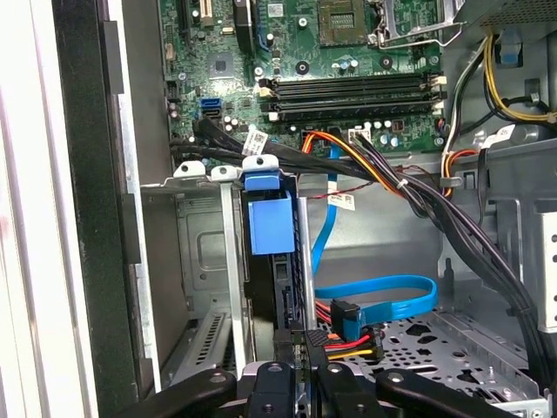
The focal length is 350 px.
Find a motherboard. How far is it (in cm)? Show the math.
Location: (285, 69)
Edge pixels: (164, 76), (439, 76)
Size in the image = 439 - 164 = 275 px
True size ~ 23.7 cm
Distance = focal length * true size / size in the image = 350 * 23.7 / 275 = 30.2 cm
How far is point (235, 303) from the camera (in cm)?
17.2
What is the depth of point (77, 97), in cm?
14.6
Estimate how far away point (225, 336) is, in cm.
25.9
